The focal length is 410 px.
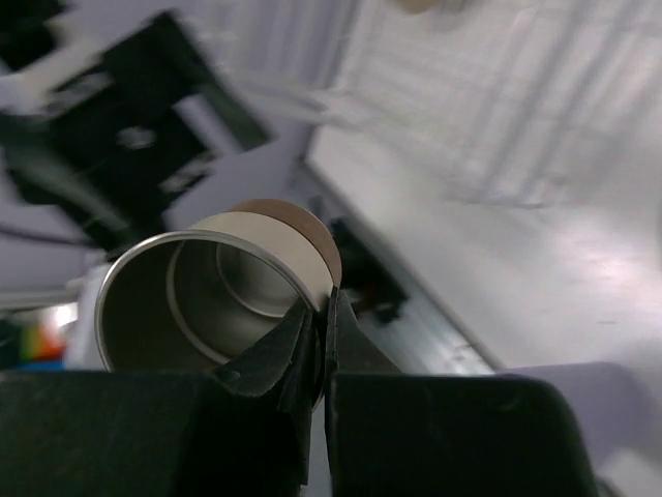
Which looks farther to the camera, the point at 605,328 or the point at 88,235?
the point at 605,328

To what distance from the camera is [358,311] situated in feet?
2.029

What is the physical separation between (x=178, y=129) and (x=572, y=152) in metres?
0.338

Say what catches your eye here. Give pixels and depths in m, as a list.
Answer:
- tumbler wall (207,301): 0.184 m

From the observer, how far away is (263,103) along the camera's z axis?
446 millimetres

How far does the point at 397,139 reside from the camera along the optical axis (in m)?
0.565

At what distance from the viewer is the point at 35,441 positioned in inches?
1.20

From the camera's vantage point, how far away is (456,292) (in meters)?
0.478

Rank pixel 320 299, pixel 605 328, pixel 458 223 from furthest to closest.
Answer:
pixel 458 223 > pixel 605 328 > pixel 320 299

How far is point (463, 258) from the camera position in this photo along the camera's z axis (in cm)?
47.1

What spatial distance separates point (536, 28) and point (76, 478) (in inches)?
19.18

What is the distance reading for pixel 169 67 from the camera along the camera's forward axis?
0.864 feet

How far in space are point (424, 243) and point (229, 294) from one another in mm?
367

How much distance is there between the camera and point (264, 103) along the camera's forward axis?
1.466ft

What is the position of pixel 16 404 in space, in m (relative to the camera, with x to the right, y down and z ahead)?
(-0.026, 0.013, 0.032)

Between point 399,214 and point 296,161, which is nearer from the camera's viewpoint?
point 399,214

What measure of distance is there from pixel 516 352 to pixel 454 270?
0.114 metres

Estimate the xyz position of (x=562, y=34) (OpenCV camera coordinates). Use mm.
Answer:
(210, -199, 378)
